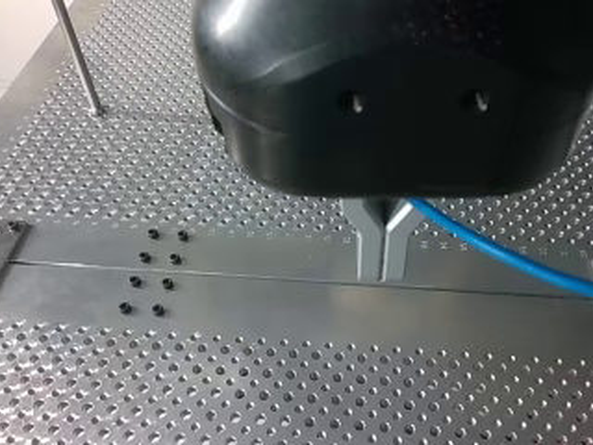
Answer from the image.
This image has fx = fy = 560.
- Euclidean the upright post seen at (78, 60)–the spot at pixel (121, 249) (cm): 24
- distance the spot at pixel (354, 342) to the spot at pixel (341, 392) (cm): 5
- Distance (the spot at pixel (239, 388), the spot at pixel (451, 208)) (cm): 29
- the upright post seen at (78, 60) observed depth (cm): 67
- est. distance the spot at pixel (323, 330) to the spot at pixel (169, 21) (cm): 59
